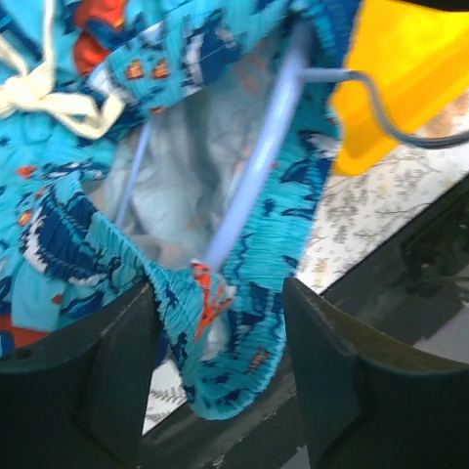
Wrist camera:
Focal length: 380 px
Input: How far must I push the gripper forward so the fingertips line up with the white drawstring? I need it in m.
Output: Approximately 0.103 metres.
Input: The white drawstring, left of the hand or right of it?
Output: Left.
